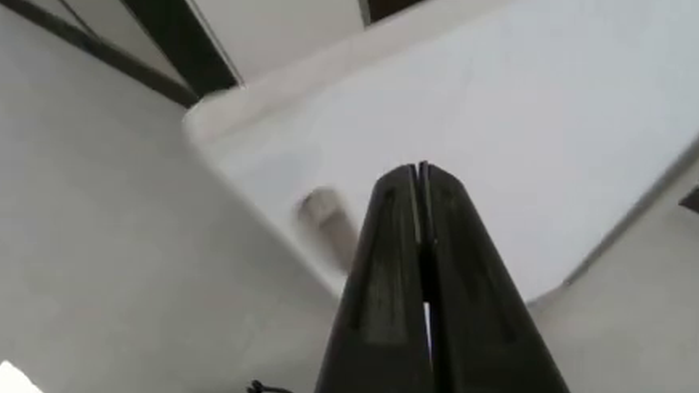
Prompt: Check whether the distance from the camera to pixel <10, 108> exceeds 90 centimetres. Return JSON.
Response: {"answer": true}

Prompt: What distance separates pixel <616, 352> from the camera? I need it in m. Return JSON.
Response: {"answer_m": 0.884}

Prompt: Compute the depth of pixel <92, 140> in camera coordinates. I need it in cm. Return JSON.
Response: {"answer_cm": 125.8}

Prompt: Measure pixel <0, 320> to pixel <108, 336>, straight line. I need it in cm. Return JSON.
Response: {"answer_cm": 25.7}

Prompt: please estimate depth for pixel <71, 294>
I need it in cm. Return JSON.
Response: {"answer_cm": 111.8}

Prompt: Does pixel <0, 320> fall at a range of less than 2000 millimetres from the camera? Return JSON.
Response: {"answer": true}

